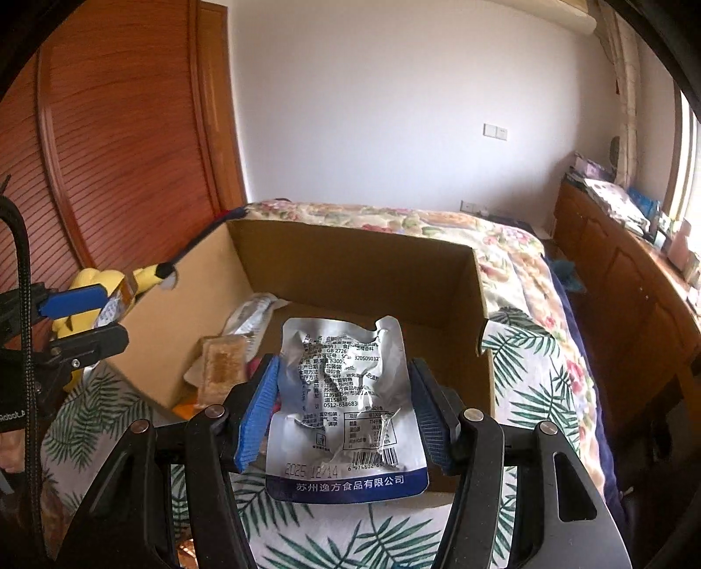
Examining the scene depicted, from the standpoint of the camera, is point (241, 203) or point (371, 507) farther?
point (241, 203)

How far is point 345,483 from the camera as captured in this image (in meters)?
0.084

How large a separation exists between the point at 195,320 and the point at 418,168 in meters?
1.806

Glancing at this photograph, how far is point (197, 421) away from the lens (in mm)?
66

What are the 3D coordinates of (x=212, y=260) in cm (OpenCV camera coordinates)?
(-16.1, -3.7, 30.3)

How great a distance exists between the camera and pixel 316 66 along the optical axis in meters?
1.362

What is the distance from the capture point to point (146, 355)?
213mm

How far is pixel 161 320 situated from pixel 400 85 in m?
1.835

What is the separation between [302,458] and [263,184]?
232.1 cm

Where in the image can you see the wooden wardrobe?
[109, 153]

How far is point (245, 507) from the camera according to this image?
0.172 meters

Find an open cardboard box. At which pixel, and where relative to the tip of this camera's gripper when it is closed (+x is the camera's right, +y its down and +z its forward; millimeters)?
(350, 254), offset (7, -77, 172)

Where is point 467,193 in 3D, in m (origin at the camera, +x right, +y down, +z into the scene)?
(0.889, -0.695, 1.694)

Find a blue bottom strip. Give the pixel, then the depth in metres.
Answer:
(349, 488), 0.083 metres

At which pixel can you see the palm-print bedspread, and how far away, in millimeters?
[543, 394], 238 millimeters

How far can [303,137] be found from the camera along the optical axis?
174.6cm

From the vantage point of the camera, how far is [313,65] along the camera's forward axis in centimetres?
135.8

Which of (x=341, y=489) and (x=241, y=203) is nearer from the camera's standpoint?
(x=341, y=489)

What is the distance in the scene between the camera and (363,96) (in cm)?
145.3

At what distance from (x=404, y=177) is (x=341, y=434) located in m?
1.929

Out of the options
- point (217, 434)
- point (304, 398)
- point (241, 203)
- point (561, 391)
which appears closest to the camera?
point (217, 434)
